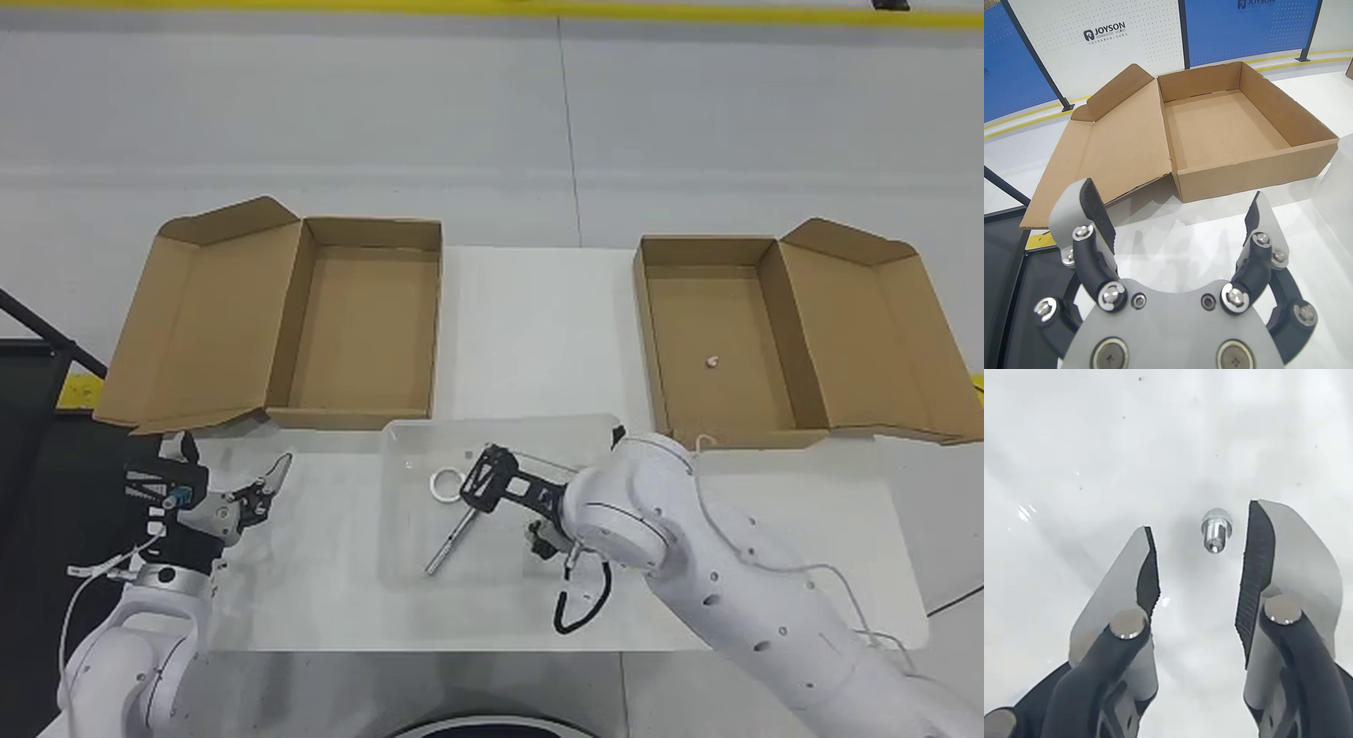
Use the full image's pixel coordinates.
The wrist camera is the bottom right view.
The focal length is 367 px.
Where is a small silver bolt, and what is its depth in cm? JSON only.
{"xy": [1212, 531], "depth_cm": 15.2}
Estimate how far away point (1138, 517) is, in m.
0.156
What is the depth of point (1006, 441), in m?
0.143
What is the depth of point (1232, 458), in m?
0.143
